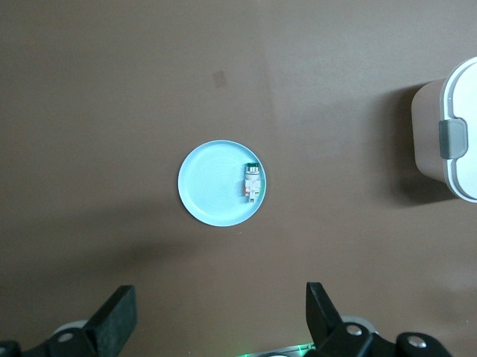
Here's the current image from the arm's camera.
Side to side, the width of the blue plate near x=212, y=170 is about seven inches.
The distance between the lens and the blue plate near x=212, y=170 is twenty-four inches.
